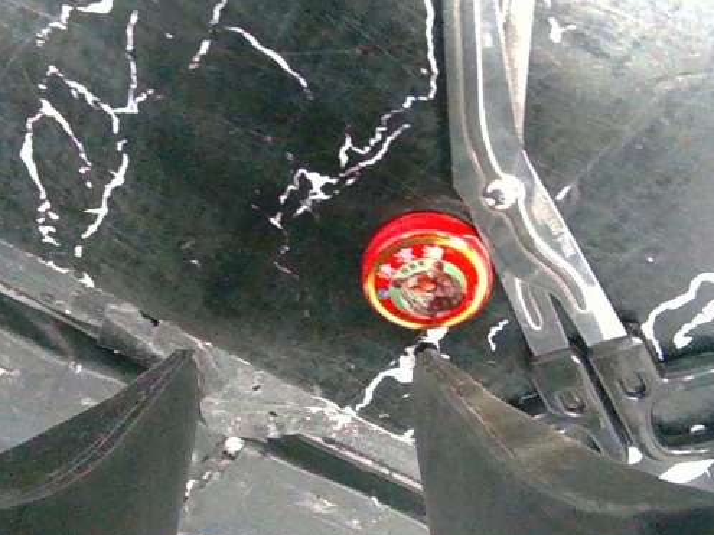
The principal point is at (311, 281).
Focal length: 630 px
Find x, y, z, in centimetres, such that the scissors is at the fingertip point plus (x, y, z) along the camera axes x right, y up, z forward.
(7.0, -0.5, -0.5)
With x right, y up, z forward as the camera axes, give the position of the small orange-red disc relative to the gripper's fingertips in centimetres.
(2.5, 2.2, -2.4)
